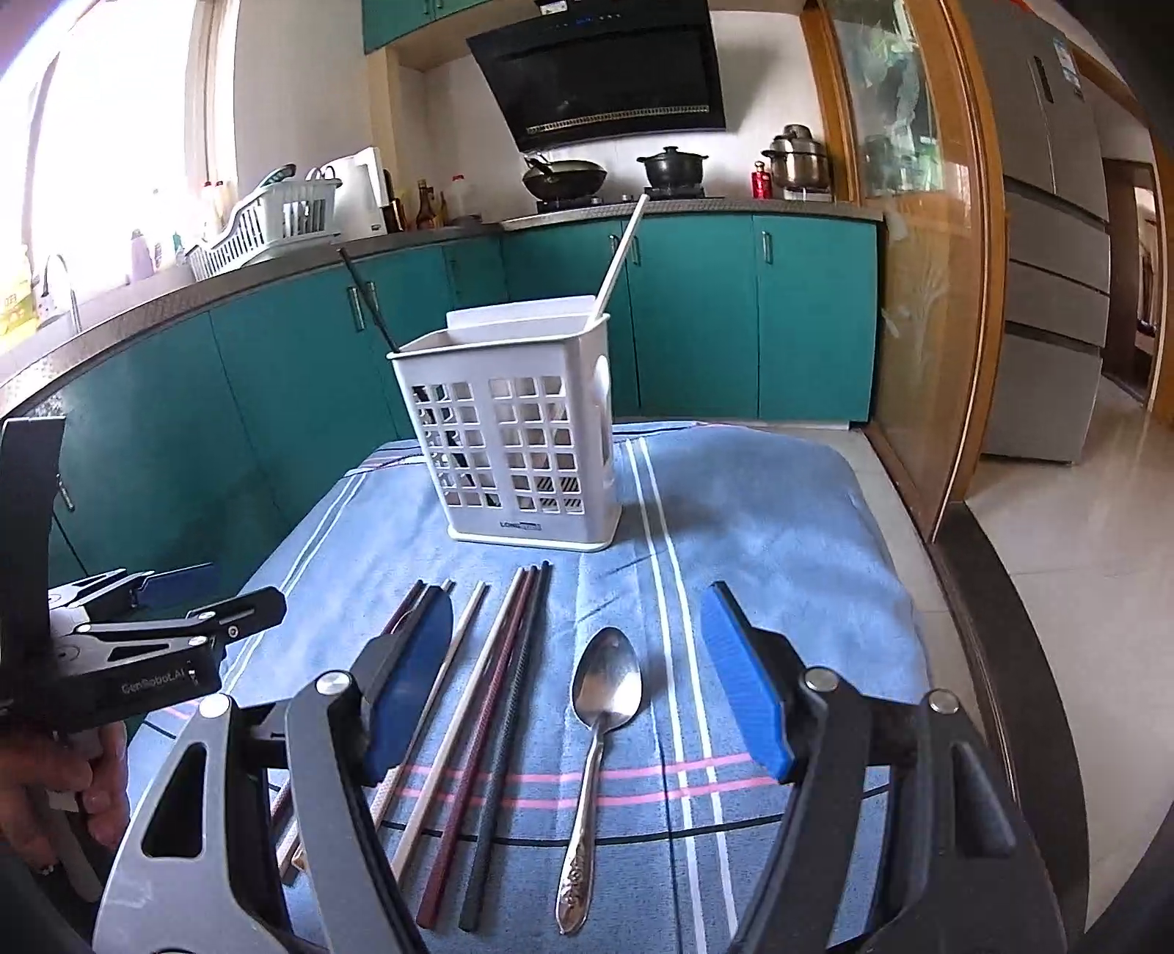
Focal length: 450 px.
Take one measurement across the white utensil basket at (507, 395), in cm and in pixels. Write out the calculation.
Actual size ≈ 18.4 cm
Edges: (496, 306), (510, 543)
Size in pixels = √((510 - 496)² + (543 - 306)²) = 237 px
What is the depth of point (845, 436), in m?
1.41
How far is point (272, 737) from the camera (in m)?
0.06
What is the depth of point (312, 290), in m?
0.70
